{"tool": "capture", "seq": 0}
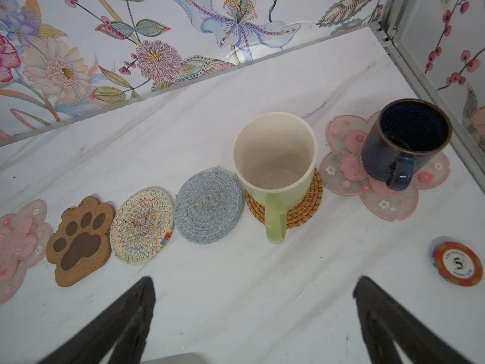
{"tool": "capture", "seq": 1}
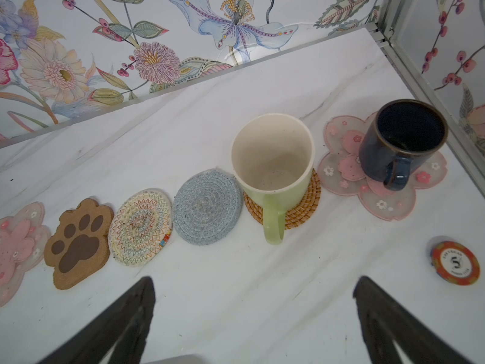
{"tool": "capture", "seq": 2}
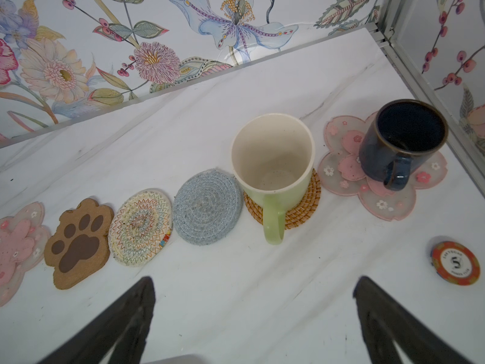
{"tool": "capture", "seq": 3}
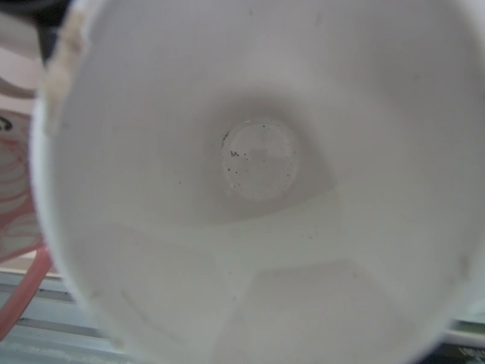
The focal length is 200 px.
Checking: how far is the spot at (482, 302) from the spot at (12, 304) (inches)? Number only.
12.5
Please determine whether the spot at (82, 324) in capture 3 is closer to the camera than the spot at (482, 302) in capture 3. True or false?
False.
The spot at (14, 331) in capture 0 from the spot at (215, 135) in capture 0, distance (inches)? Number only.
15.4
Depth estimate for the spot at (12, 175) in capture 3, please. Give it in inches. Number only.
4.2
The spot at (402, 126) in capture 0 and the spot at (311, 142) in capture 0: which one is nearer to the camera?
spot at (311, 142) in capture 0
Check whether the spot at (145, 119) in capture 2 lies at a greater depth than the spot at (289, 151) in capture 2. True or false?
True.
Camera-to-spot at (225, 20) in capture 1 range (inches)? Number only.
14.6
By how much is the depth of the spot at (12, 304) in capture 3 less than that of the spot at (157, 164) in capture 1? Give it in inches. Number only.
9.0
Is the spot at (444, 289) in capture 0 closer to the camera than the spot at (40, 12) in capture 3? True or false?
False.
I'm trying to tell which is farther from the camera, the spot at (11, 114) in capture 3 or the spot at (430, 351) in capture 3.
spot at (430, 351) in capture 3
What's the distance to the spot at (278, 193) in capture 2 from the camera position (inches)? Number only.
6.9
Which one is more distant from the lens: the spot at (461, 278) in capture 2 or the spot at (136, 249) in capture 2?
spot at (136, 249) in capture 2
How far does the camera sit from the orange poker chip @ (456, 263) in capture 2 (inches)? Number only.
8.0
